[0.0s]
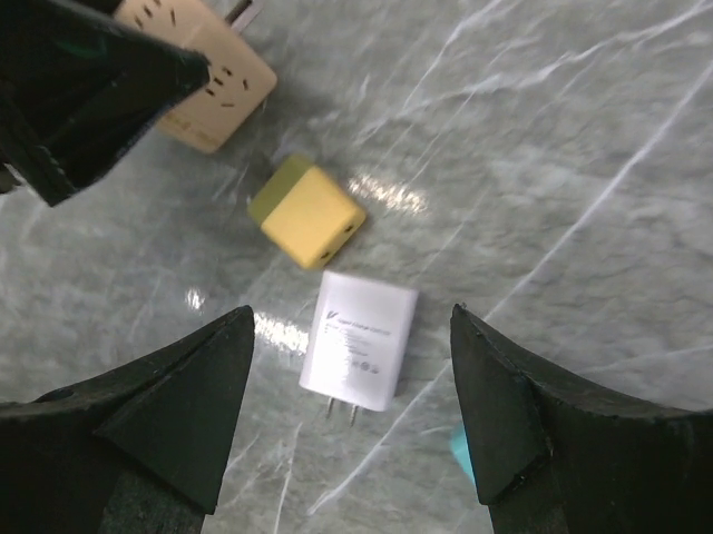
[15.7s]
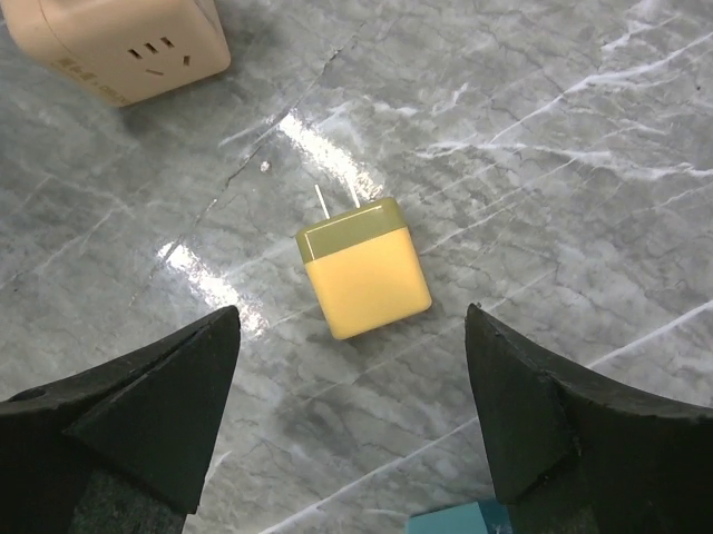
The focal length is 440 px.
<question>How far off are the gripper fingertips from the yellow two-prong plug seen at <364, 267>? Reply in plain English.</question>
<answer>The gap from the gripper tips to the yellow two-prong plug seen at <364, 267> is around 2.2 cm.</answer>
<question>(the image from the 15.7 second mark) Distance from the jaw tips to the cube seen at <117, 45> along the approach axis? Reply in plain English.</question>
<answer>The forward offset of the cube seen at <117, 45> from the gripper's fingertips along the gripper's pointing direction is 7.3 cm.</answer>
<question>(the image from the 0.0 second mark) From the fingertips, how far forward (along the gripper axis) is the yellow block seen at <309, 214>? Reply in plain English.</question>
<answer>The approach depth from the fingertips to the yellow block seen at <309, 214> is about 7.1 cm.</answer>
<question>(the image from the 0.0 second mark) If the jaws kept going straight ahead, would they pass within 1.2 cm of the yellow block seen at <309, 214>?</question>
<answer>nope</answer>
